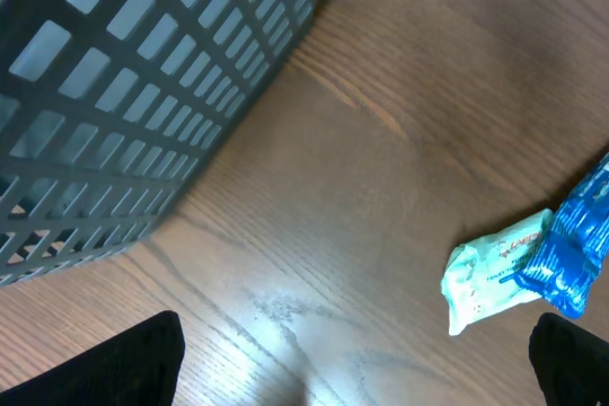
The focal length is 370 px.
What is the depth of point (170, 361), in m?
0.095
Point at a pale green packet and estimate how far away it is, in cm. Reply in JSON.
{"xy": [480, 292], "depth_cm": 32.6}
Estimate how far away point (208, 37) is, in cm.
22.6
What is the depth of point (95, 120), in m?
0.188
